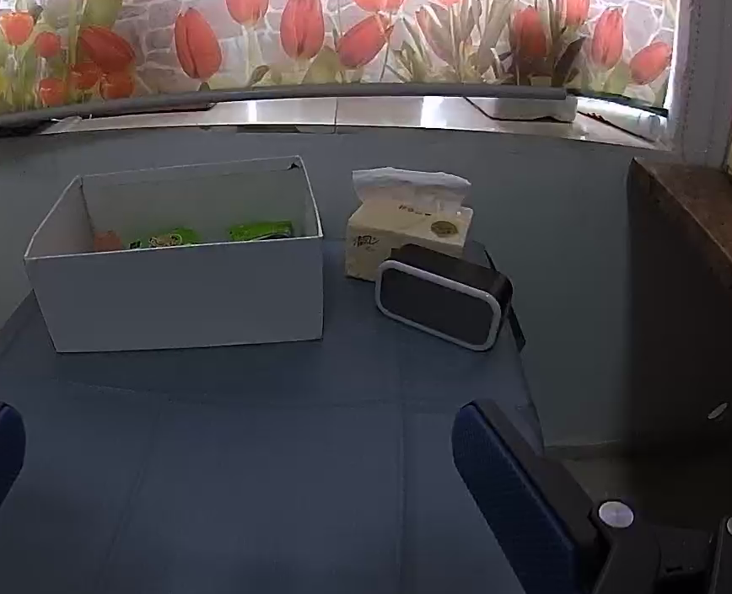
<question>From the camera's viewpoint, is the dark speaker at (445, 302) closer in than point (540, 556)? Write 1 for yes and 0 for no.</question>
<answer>0</answer>
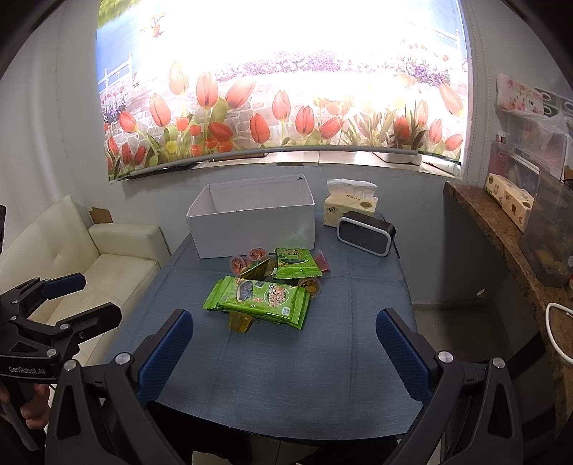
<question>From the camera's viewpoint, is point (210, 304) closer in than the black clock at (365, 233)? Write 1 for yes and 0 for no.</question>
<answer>1</answer>
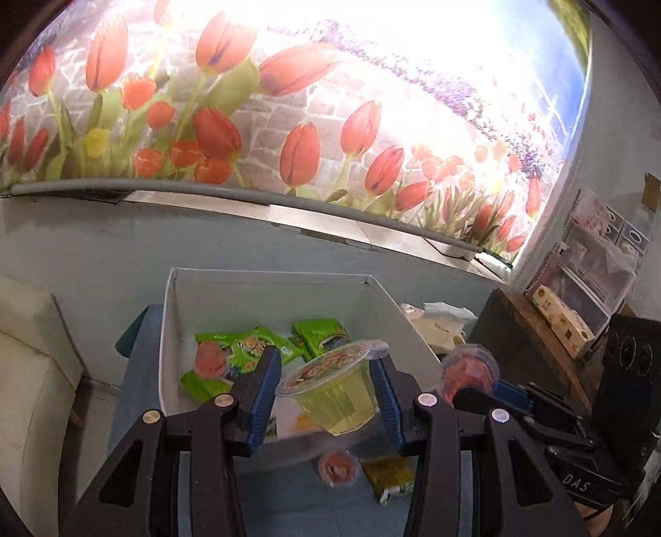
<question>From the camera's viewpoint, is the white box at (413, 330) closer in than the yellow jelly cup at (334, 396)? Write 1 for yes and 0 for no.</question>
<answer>0</answer>
